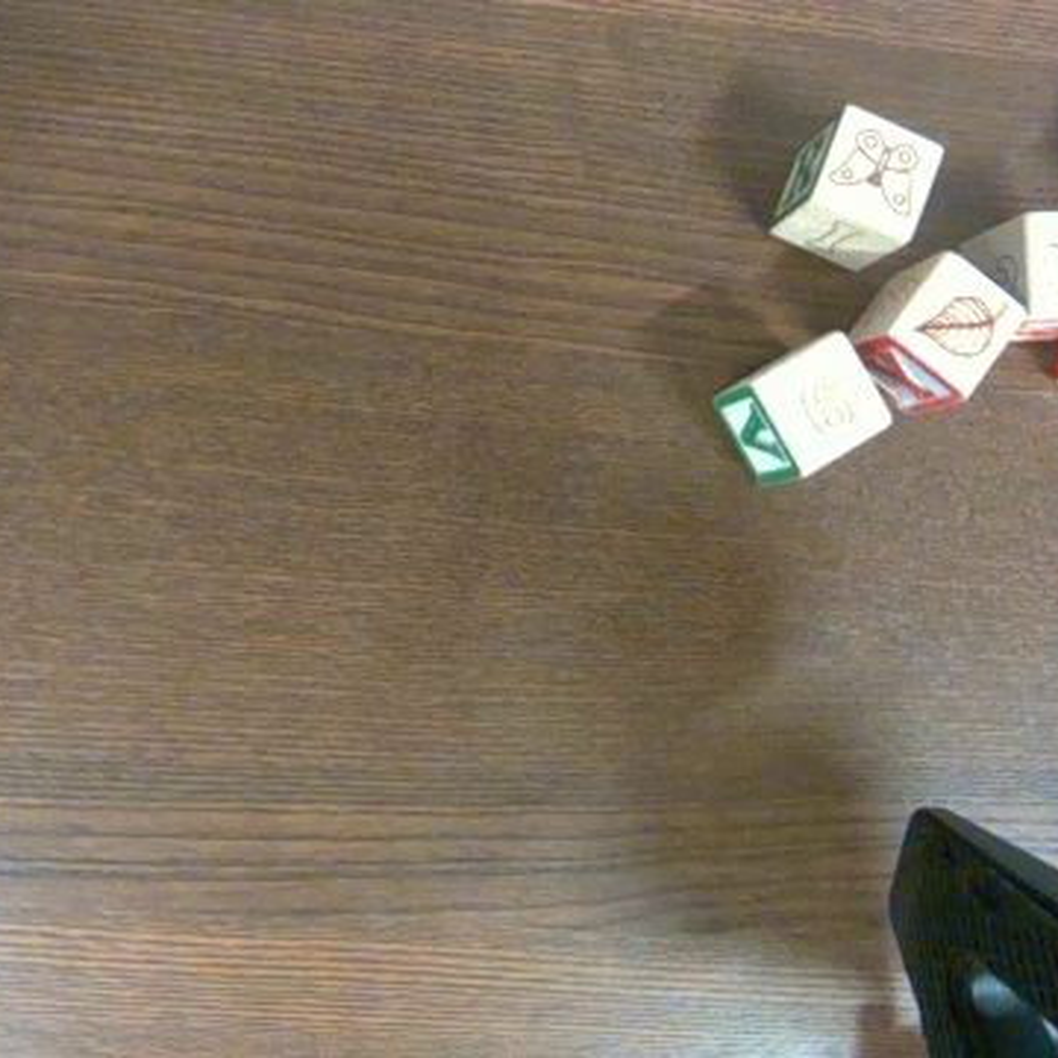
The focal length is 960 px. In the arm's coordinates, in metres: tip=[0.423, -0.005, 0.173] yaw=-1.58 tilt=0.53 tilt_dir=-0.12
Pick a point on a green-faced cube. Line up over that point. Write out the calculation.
Green-faced cube: pixel (806, 409)
Going straight down, the gripper lands at: (390, 690)
Error right in the image ≈ 0.110 m
Error up in the image ≈ 0.078 m
Image right, in the arm's axes = (cos(yaw), sin(yaw)) = (cos(-1.58), sin(-1.58)) = (-0.009, -1.000)
Image up, in the arm's axes = (-sin(yaw), cos(yaw)) = (1.000, -0.009)
Move = error right * image right + error up * image up = 0.110 * (-0.009, -1.000) + 0.078 * (1.000, -0.009) = (0.077, -0.111) m
Goal = tip + move = (0.423, -0.005) + (0.077, -0.111) = (0.500, -0.116) m
Distance to move = sqrt(0.077^2 + (-0.111)^2) = 0.135 m
Lined up to begin with (within 0.02 m)? 0.135 >= 0.02, so no
